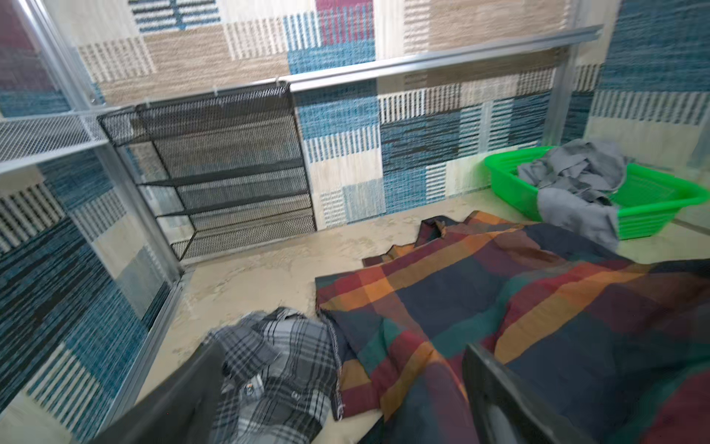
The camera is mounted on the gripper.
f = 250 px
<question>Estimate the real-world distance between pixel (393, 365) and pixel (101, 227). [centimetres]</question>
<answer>60.8</answer>
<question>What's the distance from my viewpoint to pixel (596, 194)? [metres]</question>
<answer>0.580</answer>
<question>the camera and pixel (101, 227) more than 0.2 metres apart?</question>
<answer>yes</answer>
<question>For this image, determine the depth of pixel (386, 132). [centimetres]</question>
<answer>70.2</answer>
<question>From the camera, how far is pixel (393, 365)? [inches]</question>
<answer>13.6</answer>
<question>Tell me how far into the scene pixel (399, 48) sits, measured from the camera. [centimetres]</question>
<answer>61.4</answer>
